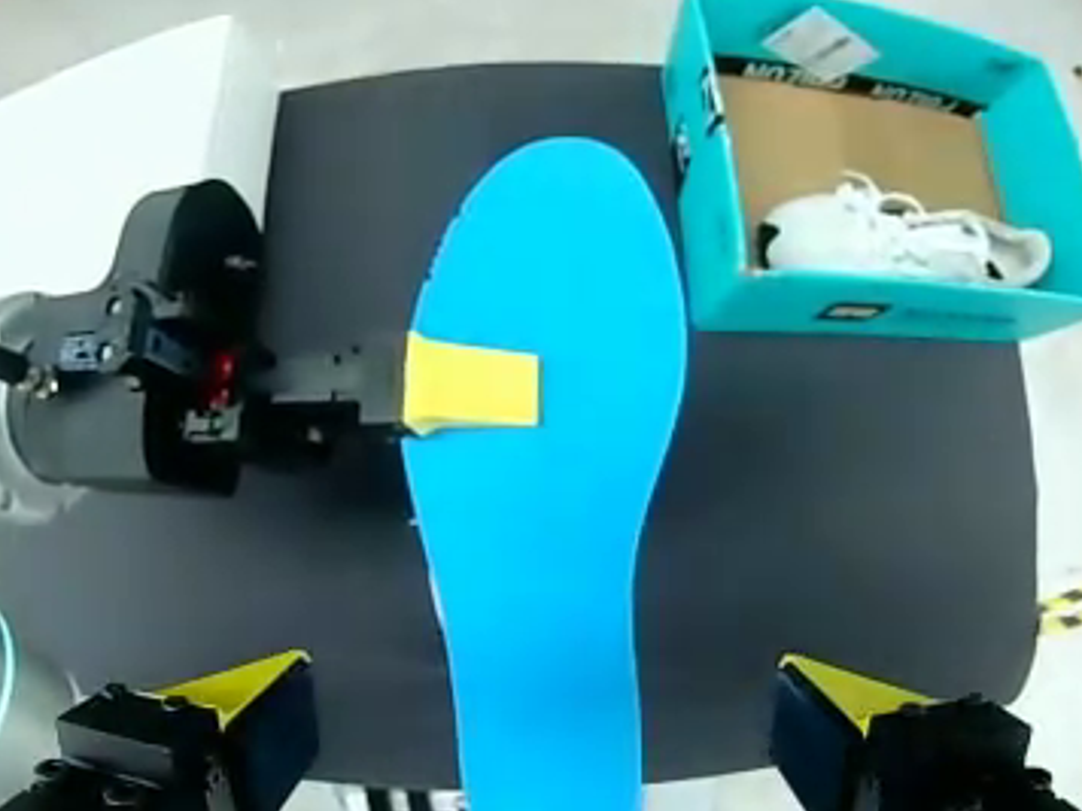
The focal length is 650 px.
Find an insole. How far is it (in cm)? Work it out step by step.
Location: (545, 517)
Edge pixels: (412, 509), (646, 515)
Size in the image = √((646 − 412)² + (515 − 509)²) = 234 px
Actual size ≈ 7.1 cm
Depth = focal length × actual size ÷ size in the image = 650 × 7.1 ÷ 234 = 19.7 cm
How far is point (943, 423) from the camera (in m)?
0.555
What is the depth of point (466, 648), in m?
0.190
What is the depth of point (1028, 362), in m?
1.362
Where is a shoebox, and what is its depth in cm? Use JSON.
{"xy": [876, 162], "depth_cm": 57.3}
